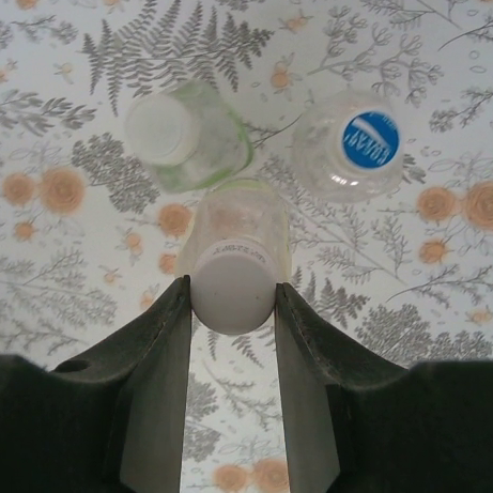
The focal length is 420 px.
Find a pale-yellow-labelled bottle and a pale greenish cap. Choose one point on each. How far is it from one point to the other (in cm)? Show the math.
Pale-yellow-labelled bottle: at (234, 220), depth ≈ 18.1 cm
Pale greenish cap: at (164, 127), depth ≈ 19.7 cm
Offset across the image ≈ 5.5 cm
Depth offset = 19.7 − 18.1 = 1.6 cm
Distance = √(offset across the image² + depth offset²) = √(5.5² + 1.6²) = 5.7 cm
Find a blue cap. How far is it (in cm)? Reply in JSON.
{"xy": [368, 140], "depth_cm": 18.2}
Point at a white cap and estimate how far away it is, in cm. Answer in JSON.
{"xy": [232, 284], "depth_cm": 14.3}
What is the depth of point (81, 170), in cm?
36.8
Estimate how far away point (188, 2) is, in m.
0.337
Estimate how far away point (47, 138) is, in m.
0.367
